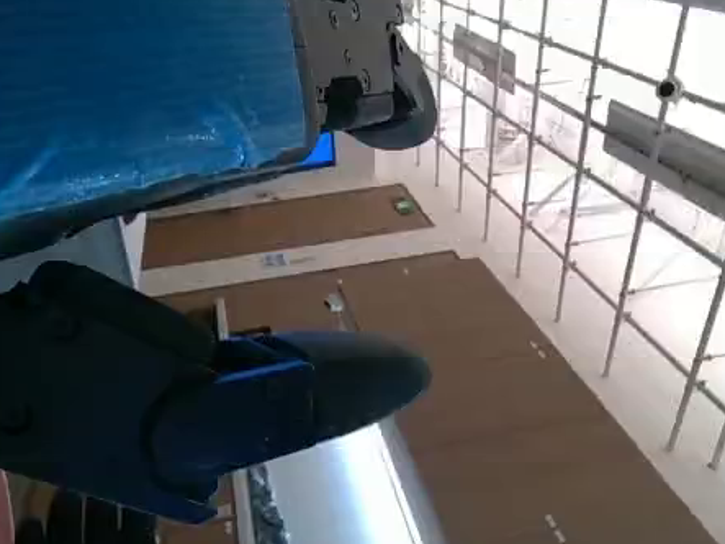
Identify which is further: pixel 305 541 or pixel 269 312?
pixel 269 312

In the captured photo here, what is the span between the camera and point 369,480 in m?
2.835

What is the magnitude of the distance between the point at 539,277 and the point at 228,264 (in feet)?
6.429

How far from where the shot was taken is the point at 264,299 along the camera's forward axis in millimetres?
3824

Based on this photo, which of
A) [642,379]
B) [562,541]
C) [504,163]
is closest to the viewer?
[562,541]

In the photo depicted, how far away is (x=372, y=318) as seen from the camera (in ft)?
11.529

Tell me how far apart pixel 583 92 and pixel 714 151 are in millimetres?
1077

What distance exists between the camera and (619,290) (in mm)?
3583

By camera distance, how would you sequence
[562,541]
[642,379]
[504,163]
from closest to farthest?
[562,541], [642,379], [504,163]

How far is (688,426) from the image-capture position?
2.917 metres

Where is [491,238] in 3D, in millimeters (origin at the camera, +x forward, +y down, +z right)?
(4447, -223, 874)

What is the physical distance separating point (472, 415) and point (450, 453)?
250 millimetres

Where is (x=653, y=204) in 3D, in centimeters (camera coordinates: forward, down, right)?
(338.5, -34.4, 148.8)

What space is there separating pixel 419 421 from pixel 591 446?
2.396 feet

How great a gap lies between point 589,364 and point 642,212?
819 millimetres

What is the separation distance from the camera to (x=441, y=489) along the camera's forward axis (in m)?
2.539

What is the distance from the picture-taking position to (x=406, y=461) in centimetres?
267.7

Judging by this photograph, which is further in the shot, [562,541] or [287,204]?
[287,204]

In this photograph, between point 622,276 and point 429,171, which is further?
point 429,171

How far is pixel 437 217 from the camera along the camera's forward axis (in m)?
4.708

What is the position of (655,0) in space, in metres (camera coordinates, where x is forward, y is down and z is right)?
(2.927, -1.180, 1.275)

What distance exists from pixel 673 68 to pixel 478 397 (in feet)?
5.651

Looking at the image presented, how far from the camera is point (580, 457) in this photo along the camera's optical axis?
2.681m
